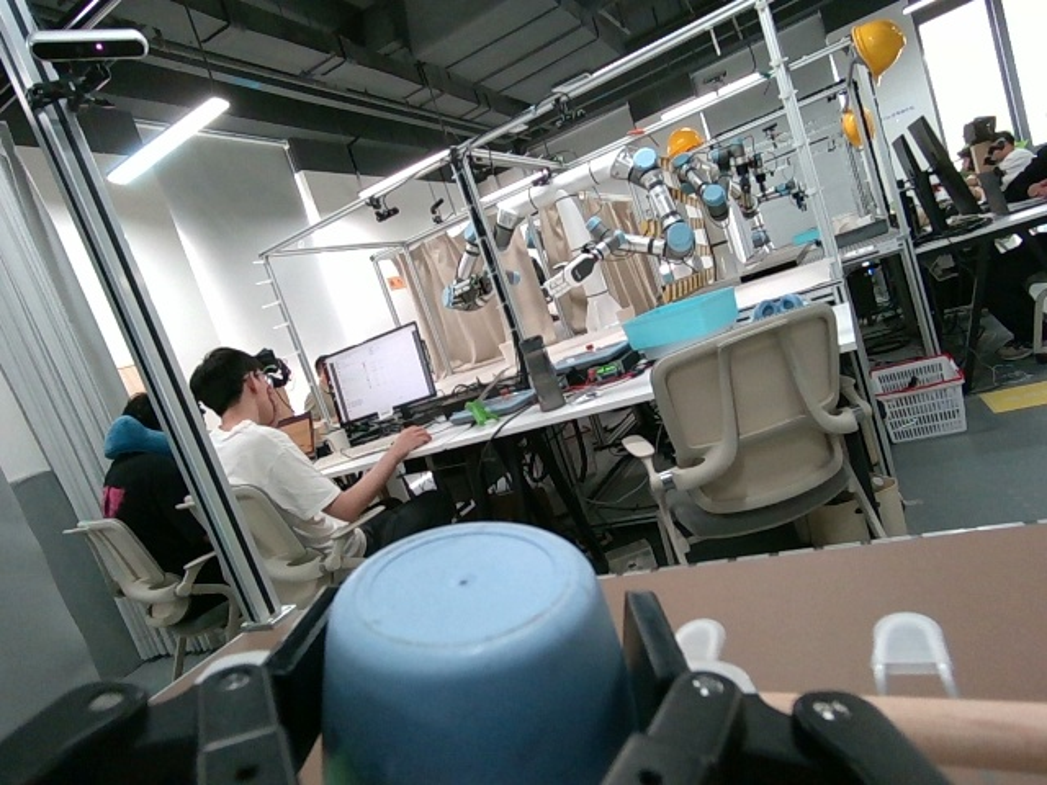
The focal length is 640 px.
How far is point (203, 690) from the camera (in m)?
0.109
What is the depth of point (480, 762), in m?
0.101
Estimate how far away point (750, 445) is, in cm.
143.6
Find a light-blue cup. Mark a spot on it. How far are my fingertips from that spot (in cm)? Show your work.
Where the fingertips would meet: at (488, 639), depth ≈ 16.4 cm
Light-blue cup: at (475, 666), depth ≈ 10.5 cm
Ahead = object depth − fingertip depth = 10.5 − 16.4 = -5.9 cm
Right of the fingertips ≈ 0.2 cm
Down from the fingertips ≈ -1.8 cm
Straight-line distance = √(ahead² + right² + down²) = √((-5.9)² + 0.2² + (-1.8)²) = 6.2 cm
